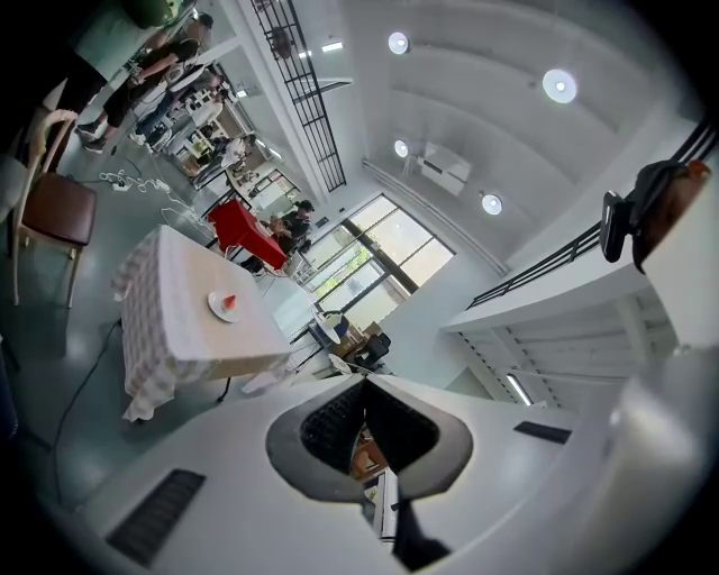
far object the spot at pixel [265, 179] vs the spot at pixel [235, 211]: the spot at pixel [265, 179]
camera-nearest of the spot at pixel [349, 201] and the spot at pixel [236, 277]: the spot at pixel [236, 277]
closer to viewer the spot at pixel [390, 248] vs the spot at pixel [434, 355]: the spot at pixel [434, 355]
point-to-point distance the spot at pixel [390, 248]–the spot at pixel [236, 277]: 475cm
